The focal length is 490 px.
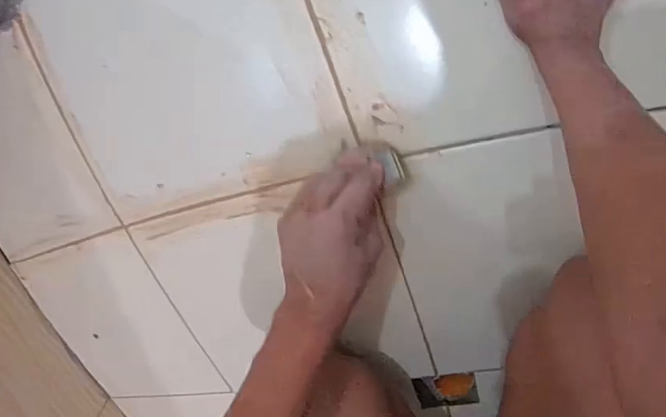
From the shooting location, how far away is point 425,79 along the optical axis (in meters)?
0.40

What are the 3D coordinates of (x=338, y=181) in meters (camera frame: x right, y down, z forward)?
(0.004, -0.021, 0.383)

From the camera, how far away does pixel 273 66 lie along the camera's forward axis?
0.42 m

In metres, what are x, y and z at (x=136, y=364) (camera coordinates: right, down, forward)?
(-0.305, 0.234, 0.684)

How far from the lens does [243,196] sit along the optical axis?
1.626 feet

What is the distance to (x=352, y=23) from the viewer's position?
0.39m

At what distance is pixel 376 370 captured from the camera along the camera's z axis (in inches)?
20.09

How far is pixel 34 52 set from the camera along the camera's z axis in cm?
44.5

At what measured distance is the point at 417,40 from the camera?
0.38m

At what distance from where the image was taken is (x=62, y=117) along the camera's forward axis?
483 millimetres

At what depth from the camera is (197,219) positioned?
524 millimetres
